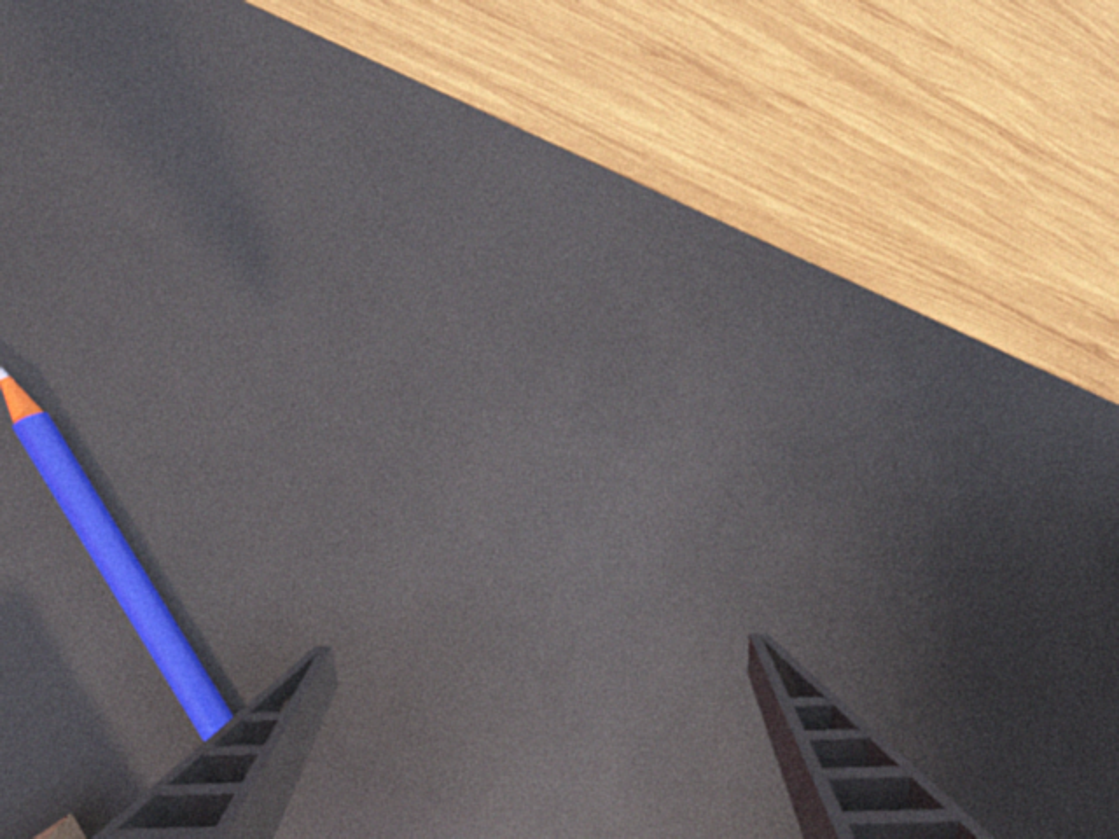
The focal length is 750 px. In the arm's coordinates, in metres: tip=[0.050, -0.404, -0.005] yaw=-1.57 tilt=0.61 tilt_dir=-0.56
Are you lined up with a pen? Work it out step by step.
Pen: pixel (116, 561)
Where the gripper would land, going straight down: (472, 638)
Gap right in the image ≈ -0.096 m
Gap up in the image ≈ 0.024 m
Image right, in the arm's axes = (cos(yaw), sin(yaw)) = (cos(-1.57), sin(-1.57)) = (0.001, -1.000)
Image up, in the arm's axes = (-sin(yaw), cos(yaw)) = (1.000, 0.001)
Move = gap right × image right + gap up × image up = -0.096 × (0.001, -1.000) + 0.024 × (1.000, 0.001) = (0.024, 0.096) m
Target = tip + move = (0.050, -0.404) + (0.024, 0.096) = (0.074, -0.308) m
Distance to move = √(0.024² + 0.096²) = 0.099 m
Lined up (within 0.02 m)? 0.099 ≥ 0.02, so no
